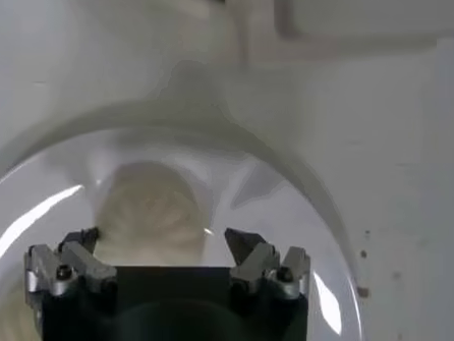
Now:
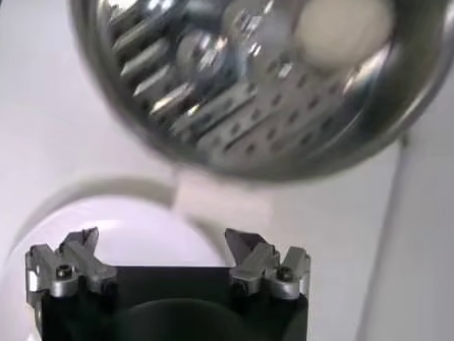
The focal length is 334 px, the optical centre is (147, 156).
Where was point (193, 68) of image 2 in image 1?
out of view
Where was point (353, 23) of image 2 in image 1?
out of view
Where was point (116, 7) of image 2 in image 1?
out of view
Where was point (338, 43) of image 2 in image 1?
out of view
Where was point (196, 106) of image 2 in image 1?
out of view
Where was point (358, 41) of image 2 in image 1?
out of view
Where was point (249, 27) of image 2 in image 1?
out of view
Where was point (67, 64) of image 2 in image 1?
out of view
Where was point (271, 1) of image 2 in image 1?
out of view
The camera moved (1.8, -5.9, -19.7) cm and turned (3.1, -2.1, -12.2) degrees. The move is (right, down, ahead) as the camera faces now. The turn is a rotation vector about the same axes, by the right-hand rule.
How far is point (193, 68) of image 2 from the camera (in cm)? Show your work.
In image 1: out of view, so can't triangulate
Depth ≈ 31.2 cm
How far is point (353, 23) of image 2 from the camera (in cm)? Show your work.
In image 1: out of view, so can't triangulate
Depth ≈ 28.2 cm
